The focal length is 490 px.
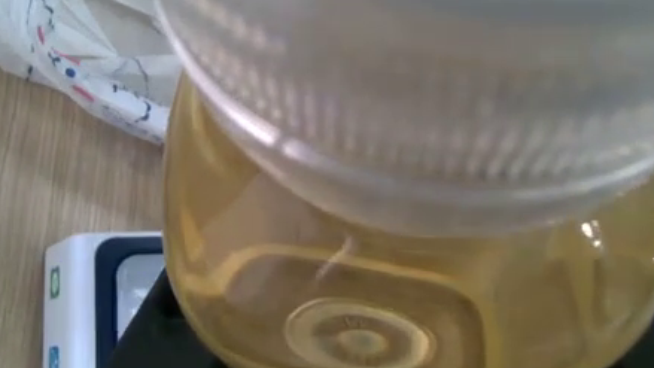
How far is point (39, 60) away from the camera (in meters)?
0.30

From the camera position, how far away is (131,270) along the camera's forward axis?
28.8 cm

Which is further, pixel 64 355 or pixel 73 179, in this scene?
pixel 73 179

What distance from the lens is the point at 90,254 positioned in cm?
27.9

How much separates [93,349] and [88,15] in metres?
0.25

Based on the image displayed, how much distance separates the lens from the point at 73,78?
288 millimetres

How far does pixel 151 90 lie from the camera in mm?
389

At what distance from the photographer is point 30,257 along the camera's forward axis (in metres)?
0.31

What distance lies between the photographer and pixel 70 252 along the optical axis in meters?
0.28

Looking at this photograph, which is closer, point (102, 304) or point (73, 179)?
point (102, 304)

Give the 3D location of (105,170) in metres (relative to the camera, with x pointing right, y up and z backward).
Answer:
(-0.159, 0.010, -0.354)

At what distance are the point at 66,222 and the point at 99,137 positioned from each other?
6.7 centimetres

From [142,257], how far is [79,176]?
9.2 cm

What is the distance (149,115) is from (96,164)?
0.08 metres

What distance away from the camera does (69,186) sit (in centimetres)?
33.5

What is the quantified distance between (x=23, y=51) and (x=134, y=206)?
12.3cm

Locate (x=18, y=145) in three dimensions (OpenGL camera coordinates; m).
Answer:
(-0.202, 0.025, -0.323)

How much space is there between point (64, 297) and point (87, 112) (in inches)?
5.60

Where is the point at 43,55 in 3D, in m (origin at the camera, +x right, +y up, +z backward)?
(-0.165, 0.075, -0.288)

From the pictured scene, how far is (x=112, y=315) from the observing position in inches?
10.80
